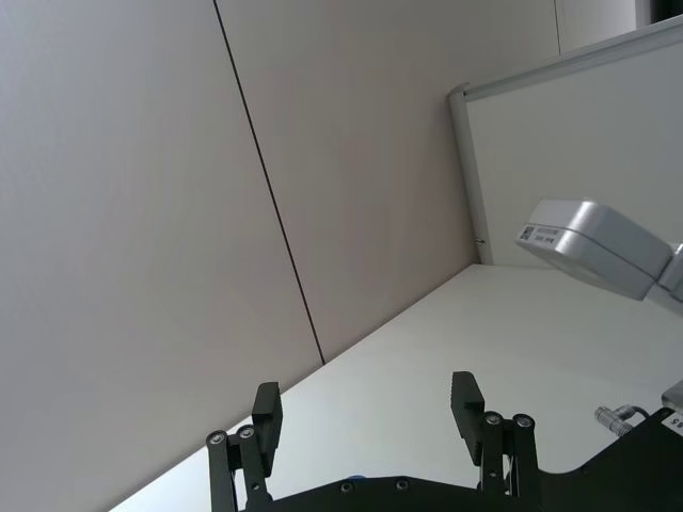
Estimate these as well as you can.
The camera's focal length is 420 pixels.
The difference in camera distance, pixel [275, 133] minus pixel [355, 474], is 5.2 in.
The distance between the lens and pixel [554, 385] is 18.5 in.
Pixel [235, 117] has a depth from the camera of 20.4 in.
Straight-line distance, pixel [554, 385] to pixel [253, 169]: 17.4 in.
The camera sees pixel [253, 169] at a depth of 21.2 in.
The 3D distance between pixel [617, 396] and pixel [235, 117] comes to 20.8 in.
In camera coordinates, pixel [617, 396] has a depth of 17.0 in.
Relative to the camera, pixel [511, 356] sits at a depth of 21.1 in.
